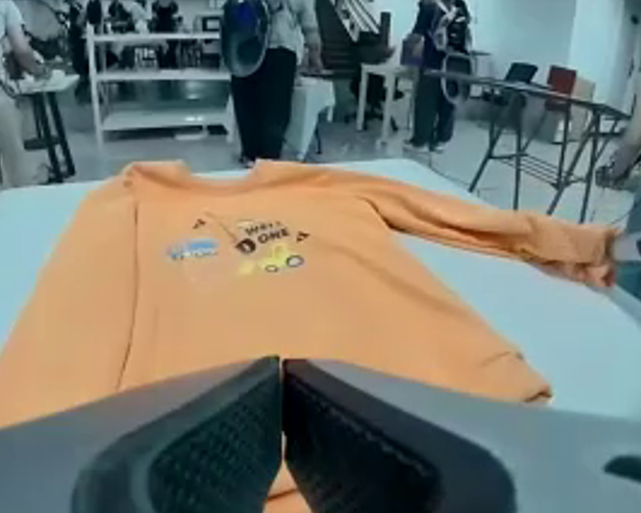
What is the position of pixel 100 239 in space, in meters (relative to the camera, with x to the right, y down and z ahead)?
(-0.234, -0.011, 0.347)

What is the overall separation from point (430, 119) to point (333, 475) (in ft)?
11.915

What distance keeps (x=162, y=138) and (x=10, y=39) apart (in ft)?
6.254

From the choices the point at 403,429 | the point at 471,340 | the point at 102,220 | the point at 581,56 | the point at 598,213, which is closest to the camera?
the point at 403,429

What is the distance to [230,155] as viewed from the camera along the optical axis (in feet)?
9.443

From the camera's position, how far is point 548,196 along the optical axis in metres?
2.690

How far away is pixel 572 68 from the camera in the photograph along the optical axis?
4.137m

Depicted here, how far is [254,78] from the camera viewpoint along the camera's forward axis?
2052mm

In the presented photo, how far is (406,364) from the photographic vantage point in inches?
11.50

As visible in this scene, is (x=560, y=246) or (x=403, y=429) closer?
(x=403, y=429)

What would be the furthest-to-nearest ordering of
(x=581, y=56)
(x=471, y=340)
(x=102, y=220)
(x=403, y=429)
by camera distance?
1. (x=581, y=56)
2. (x=102, y=220)
3. (x=471, y=340)
4. (x=403, y=429)

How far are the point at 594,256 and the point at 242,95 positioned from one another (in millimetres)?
2212

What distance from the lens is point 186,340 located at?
0.284m

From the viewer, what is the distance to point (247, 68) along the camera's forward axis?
1847 mm

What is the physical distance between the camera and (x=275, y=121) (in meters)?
2.268

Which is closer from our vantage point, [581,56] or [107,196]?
[107,196]

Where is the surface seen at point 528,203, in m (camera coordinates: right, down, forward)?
(1.565, -0.347, 2.562)

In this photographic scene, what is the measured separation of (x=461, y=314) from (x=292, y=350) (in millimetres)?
163

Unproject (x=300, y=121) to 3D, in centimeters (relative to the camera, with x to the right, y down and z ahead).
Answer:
(-13.1, -93.4, 239.9)

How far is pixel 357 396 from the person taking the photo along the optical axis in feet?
0.283

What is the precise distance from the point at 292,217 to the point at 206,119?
3.209 metres

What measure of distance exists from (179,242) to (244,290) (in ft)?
0.362

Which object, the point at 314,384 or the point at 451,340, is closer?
the point at 314,384
